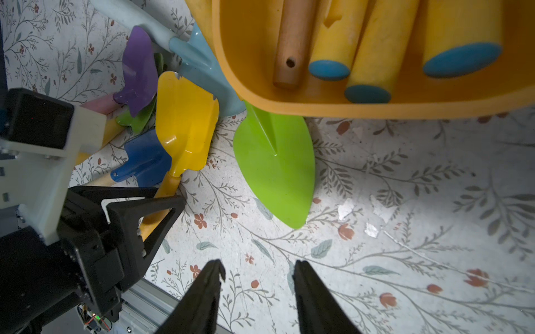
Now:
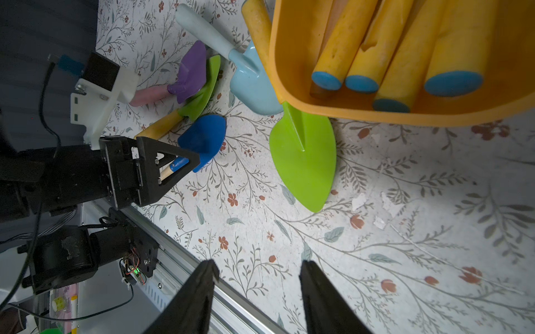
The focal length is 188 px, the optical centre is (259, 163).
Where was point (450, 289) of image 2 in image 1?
[456, 296]
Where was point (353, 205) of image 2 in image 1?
[340, 213]
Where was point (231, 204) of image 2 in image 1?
[199, 226]
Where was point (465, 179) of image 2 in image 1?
[462, 171]
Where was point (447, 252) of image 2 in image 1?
[448, 256]
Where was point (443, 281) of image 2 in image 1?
[447, 288]
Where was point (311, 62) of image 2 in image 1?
[272, 46]
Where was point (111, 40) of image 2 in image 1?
[21, 37]
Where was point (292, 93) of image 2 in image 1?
[251, 88]
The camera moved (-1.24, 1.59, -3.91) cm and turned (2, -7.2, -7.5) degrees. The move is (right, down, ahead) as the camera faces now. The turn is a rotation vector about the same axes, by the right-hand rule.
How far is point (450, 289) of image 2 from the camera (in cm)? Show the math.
Match in image 1: (456, 296)
Lens distortion: small, but non-square pixels can throw off triangulation
Estimated depth ≈ 15.0 cm
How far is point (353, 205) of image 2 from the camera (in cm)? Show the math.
Match in image 1: (340, 213)
Lens distortion: small
With the camera's turn undone = (340, 213) rotated by (-2, 7.2, 7.5) degrees = (362, 236)
Shift in y = 236 − 205 = 31 px
Pixels from centre = 236 − 163 = 73 px
Depth = (focal length × move down − pixels from centre × move ahead) ÷ shift = (188 × 1.59 − 73 × (-3.91)) ÷ 31 = (298.92 − (-285.43)) ÷ 31 = 584.35 ÷ 31 = 18.9 cm
